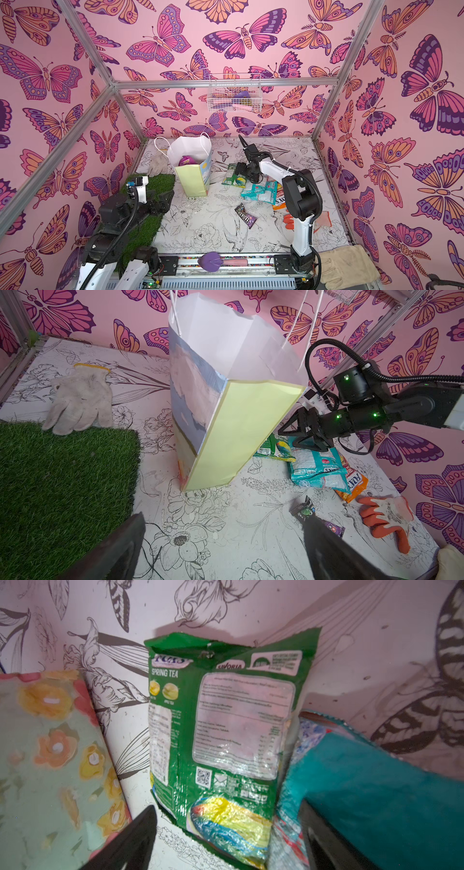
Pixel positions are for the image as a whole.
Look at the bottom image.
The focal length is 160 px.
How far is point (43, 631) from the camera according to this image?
0.743 feet

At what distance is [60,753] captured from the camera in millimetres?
161

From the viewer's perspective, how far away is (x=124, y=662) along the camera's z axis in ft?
0.569

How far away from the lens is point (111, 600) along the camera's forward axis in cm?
16.3

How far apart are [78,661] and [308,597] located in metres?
0.263

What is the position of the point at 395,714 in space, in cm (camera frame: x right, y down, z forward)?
(9.6, -0.4, 9.3)

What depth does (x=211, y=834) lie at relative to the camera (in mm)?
119

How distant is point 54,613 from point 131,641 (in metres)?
0.140

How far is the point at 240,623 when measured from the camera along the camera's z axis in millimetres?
118

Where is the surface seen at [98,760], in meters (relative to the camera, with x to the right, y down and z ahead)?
(-0.156, 0.045, 0.198)

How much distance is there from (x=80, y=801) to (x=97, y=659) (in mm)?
147

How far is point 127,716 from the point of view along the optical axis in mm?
190

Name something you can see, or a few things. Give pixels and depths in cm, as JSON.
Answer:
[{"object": "green packet", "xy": [226, 735], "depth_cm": 10.7}]

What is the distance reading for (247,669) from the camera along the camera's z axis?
3.88 inches

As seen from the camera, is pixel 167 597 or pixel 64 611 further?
pixel 64 611

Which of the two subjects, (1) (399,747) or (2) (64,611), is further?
(2) (64,611)

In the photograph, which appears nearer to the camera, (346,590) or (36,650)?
(346,590)

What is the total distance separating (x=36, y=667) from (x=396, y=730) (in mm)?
436
